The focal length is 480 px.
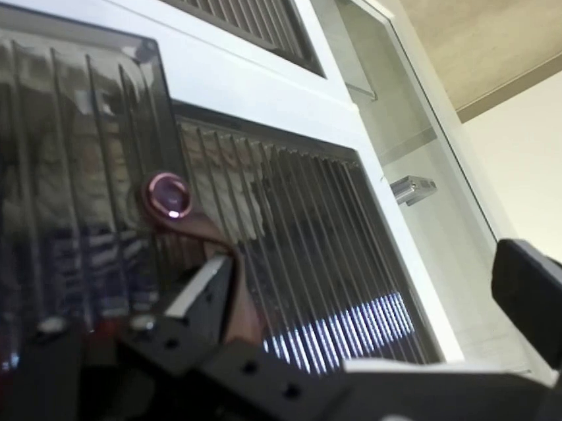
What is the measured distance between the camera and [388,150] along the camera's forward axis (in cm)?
137.8

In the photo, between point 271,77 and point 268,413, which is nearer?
point 268,413

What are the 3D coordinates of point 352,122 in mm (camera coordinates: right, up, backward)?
(53, 66, -361)

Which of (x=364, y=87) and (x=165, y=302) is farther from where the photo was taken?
(x=364, y=87)

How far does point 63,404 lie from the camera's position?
8.5 centimetres

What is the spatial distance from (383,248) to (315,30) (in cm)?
18.3

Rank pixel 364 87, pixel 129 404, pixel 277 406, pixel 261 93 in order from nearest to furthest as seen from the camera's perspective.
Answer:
pixel 277 406, pixel 129 404, pixel 261 93, pixel 364 87

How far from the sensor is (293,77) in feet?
1.081

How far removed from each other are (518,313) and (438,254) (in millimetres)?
1240

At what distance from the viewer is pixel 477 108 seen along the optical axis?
3.143 meters

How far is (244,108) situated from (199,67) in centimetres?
3.4

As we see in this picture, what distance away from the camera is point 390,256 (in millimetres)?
319

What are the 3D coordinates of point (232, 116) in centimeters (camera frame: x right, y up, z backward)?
(-2.7, 5.2, -26.5)

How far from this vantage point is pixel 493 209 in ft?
4.305

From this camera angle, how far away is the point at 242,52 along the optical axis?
0.299 metres

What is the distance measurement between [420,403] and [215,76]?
0.219 metres

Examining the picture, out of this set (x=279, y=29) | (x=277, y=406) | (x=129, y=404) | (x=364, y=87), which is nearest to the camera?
(x=277, y=406)

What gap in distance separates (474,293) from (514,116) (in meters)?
2.163

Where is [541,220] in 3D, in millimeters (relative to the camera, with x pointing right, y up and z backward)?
(1518, -54, -2862)

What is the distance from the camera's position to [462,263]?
128.7 centimetres

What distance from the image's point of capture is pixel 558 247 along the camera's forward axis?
9.154 feet

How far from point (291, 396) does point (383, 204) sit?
267 millimetres

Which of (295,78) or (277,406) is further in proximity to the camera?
(295,78)
